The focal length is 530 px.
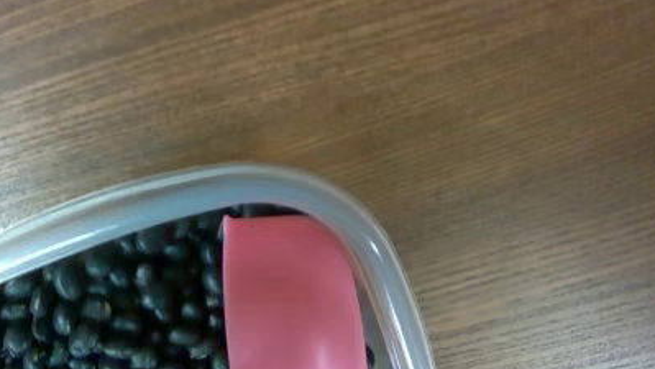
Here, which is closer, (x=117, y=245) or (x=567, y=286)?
(x=117, y=245)

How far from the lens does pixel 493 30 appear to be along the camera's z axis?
0.210 m

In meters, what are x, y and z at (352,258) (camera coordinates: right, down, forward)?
(0.006, 0.021, 0.149)

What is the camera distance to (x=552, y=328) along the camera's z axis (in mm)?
230

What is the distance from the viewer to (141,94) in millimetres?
200

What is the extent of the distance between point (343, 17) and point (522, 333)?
0.482 feet

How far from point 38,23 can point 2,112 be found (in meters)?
0.037

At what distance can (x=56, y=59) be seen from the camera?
7.67 inches

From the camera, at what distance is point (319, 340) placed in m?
0.142

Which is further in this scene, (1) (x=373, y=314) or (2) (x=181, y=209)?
(1) (x=373, y=314)

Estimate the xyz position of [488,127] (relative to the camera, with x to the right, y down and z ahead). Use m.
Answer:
(0.060, -0.021, 0.215)

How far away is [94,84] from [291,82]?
0.076 metres

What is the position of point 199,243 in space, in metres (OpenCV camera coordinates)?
(-0.042, 0.020, 0.172)

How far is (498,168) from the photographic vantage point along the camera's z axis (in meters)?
0.218

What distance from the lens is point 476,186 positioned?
218mm

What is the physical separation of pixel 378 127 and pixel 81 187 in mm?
120

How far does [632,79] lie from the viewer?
218 millimetres

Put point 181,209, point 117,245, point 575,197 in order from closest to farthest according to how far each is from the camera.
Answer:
point 181,209 → point 117,245 → point 575,197

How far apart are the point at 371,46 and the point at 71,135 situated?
121 mm

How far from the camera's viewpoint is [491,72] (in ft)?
0.697

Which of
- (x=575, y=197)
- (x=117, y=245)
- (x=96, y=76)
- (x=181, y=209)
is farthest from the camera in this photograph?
(x=575, y=197)

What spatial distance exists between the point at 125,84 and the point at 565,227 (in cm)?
18.1
